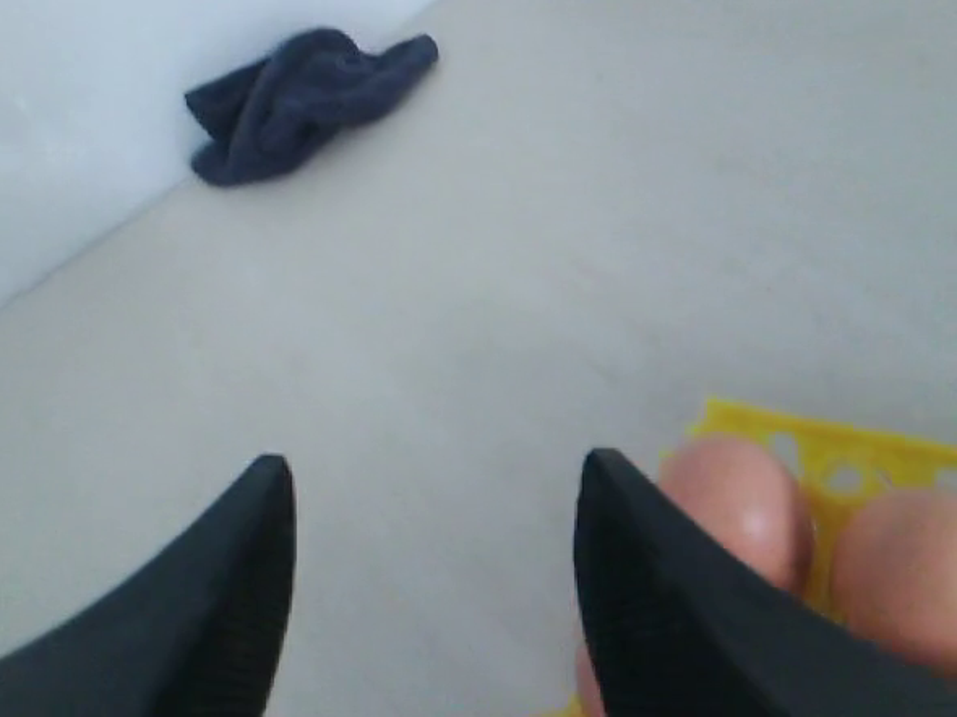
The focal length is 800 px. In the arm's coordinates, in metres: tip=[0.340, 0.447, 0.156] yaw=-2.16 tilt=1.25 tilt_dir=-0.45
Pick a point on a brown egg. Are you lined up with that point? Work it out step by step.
Brown egg: pixel (724, 480)
Going straight down, the gripper lands: below the picture
Error right in the picture ≈ 0.046 m
Error up in the picture ≈ 0.059 m
Picture right, in the arm's axes = (cos(yaw), sin(yaw)) = (cos(-2.16), sin(-2.16)) = (-0.556, -0.831)
Picture up, in the arm's axes = (-sin(yaw), cos(yaw)) = (0.831, -0.556)
Move = error right × picture right + error up × picture up = 0.046 × (-0.556, -0.831) + 0.059 × (0.831, -0.556) = (0.023, -0.071) m
Target = tip + move = (0.340, 0.447) + (0.023, -0.071) = (0.363, 0.376) m
Distance to move = √(0.023² + (-0.071)²) = 0.075 m
Lined up (within 0.02 m)? 0.075 ≥ 0.02, so no
